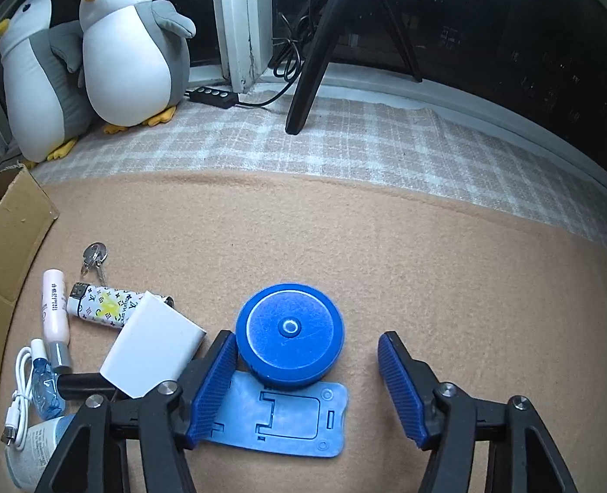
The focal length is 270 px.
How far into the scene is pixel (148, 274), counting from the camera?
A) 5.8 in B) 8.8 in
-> A) 5.8 in
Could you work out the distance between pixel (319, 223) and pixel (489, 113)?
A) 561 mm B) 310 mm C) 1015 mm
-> B) 310 mm
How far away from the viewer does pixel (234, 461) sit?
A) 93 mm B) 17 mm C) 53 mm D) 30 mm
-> A) 93 mm
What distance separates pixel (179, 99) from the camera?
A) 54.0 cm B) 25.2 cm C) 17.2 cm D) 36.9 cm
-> B) 25.2 cm
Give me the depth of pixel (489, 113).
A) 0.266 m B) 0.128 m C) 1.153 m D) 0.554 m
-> A) 0.266 m
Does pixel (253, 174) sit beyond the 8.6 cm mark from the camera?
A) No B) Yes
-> B) Yes
